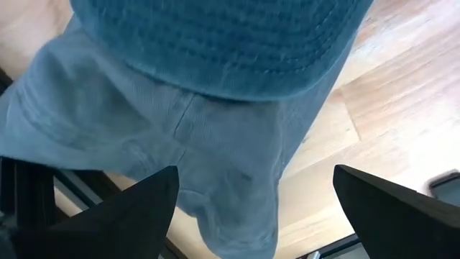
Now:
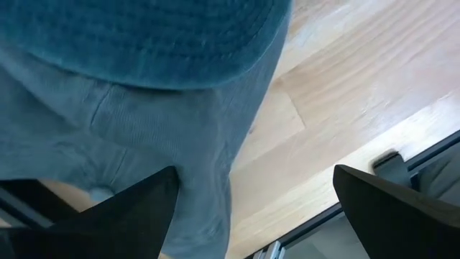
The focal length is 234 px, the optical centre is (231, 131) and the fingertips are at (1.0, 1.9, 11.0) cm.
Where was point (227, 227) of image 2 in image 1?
[277, 234]
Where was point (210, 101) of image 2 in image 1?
[275, 111]
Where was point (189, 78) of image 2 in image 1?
[263, 91]
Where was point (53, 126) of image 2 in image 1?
[129, 126]
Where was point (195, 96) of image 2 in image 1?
[263, 106]
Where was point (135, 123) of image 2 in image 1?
[212, 131]
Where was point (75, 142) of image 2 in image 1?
[141, 140]
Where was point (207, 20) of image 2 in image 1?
[288, 35]
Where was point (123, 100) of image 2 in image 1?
[203, 109]
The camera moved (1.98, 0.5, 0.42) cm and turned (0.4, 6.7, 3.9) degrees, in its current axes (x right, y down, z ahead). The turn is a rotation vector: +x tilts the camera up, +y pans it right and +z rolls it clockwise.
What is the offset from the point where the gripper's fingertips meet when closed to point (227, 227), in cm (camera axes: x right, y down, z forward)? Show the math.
Same point in image 1: (277, 234)
Lens distortion: small
Without the rotation = (277, 234) rotated by (-0.4, -6.7, -3.9) degrees = (256, 232)
Shift in x = 256 - 227 = 29 px
Pixels from centre = 256 - 231 = 25 px
Depth = (focal length * move right - pixels from centre * move ahead) / shift = (234 * 1.98 - 25 * 0.42) / 29 = (463.32 - 10.5) / 29 = 452.82 / 29 = 15.6 cm
Right of the camera = (x - centre x) * depth / focal length = (227 - 231) * 15.6 / 234 = -0.3 cm
Down from the camera = (y - centre y) * depth / focal length = (227 - 131) * 15.6 / 234 = 6.4 cm
From the fingertips = (right, down, depth) - fingertips = (-0.3, 6.4, 15.6) - (1.0, 1.9, 11.0) = (-1.3, 4.5, 4.6) cm
Between the fingers? no
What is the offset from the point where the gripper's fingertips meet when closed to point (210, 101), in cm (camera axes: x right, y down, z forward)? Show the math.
Same point in image 1: (275, 111)
Lens distortion: small
Without the rotation = (275, 111) rotated by (-0.4, -6.7, -3.9) degrees = (246, 111)
Shift in x = 246 - 210 = 36 px
Pixels from centre = 246 - 231 = 15 px
Depth = (focal length * move right - pixels from centre * move ahead) / shift = (234 * 1.98 - 15 * 0.42) / 36 = (463.32 - 6.3) / 36 = 457.02 / 36 = 12.7 cm
Right of the camera = (x - centre x) * depth / focal length = (210 - 231) * 12.7 / 234 = -1.1 cm
Down from the camera = (y - centre y) * depth / focal length = (101 - 131) * 12.7 / 234 = -1.6 cm
From the fingertips = (right, down, depth) - fingertips = (-1.1, -1.6, 12.7) - (1.0, 1.9, 11.0) = (-2.1, -3.5, 1.7) cm
Between the fingers? no
